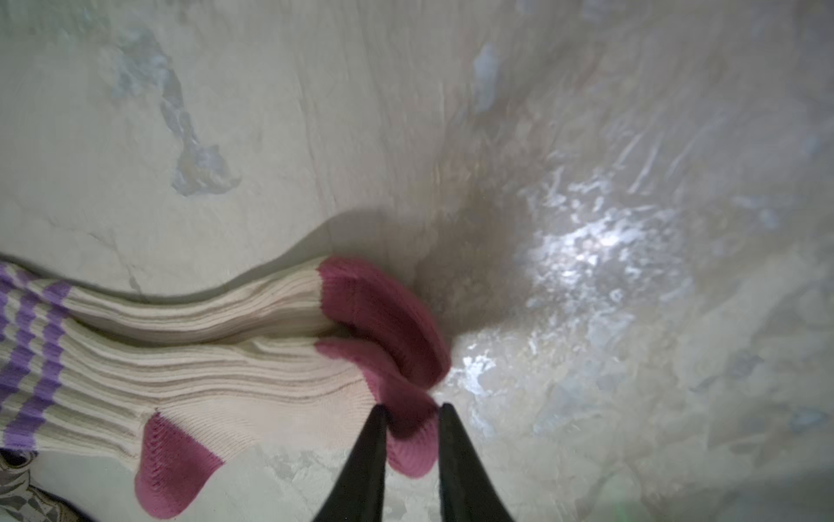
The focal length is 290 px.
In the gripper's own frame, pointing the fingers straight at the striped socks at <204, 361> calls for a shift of 10.9 cm left and 2.5 cm down.
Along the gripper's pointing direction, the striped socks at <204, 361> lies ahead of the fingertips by 5.1 cm.
